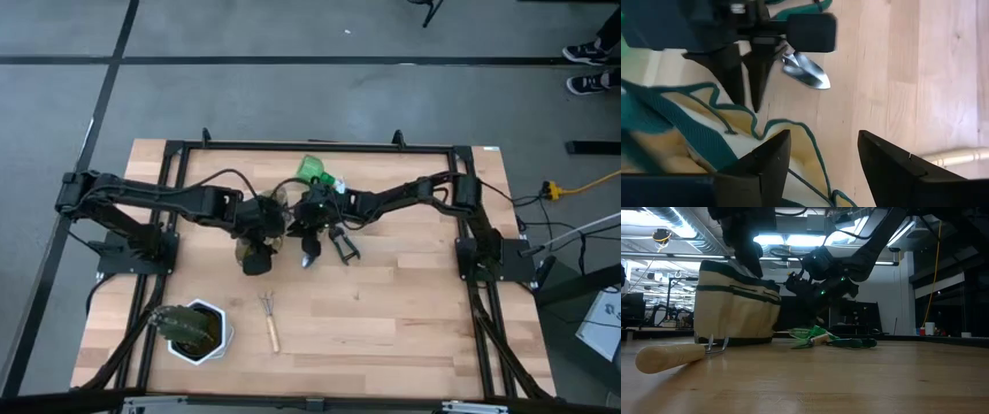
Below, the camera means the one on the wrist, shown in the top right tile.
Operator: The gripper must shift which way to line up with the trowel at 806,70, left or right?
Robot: left
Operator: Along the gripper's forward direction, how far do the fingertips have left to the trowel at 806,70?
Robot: roughly 16.5 centimeters
